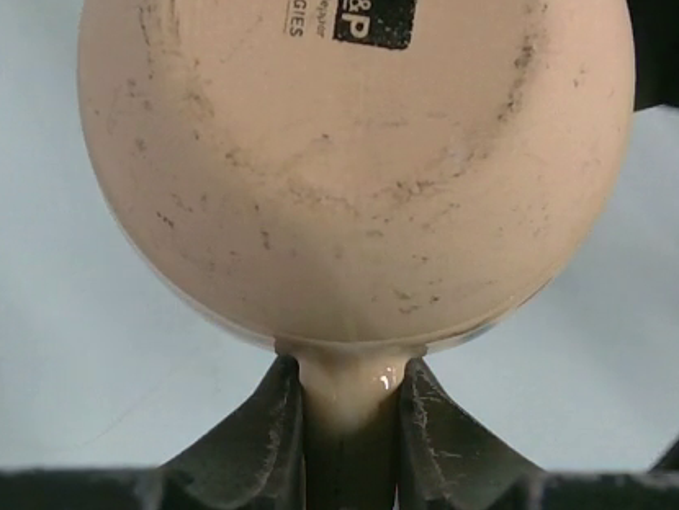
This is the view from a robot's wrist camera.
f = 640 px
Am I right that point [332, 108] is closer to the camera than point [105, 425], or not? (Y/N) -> Y.
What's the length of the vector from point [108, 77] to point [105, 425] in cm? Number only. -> 38.5
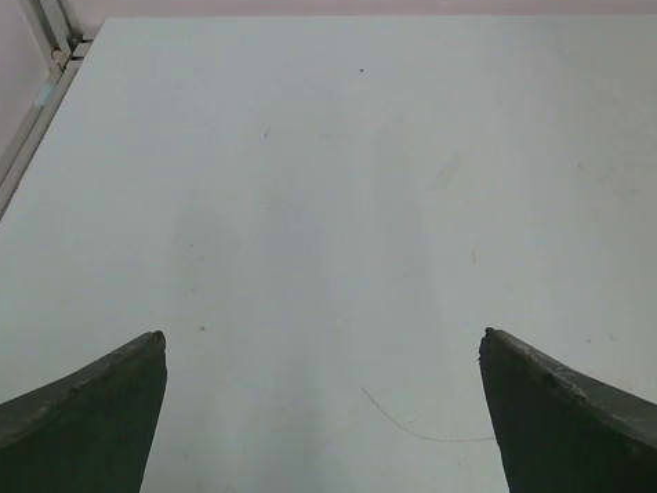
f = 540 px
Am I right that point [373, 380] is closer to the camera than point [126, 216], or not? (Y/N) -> Y.
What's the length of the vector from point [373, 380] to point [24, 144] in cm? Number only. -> 32.3
